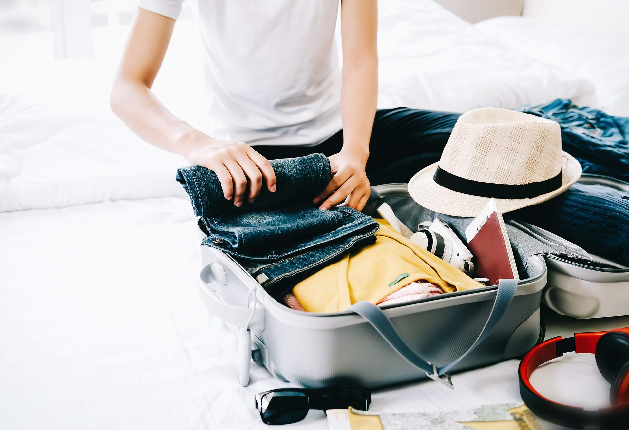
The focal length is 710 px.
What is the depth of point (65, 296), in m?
1.182
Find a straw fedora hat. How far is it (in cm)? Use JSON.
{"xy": [496, 164], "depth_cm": 114.0}
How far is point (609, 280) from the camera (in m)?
1.001
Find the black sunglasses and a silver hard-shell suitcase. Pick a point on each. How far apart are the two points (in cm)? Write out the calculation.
Black sunglasses: pixel (308, 400), depth ≈ 87.7 cm
Silver hard-shell suitcase: pixel (357, 337), depth ≈ 87.2 cm
Difference across the image ≈ 10.0 cm
Depth difference = 87.7 - 87.2 = 0.5 cm
Straight-line distance = √(difference across the image² + depth difference²) = √(10.0² + 0.5²) = 10.0 cm
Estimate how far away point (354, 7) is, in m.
1.405
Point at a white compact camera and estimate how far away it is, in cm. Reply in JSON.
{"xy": [445, 245], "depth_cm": 110.4}
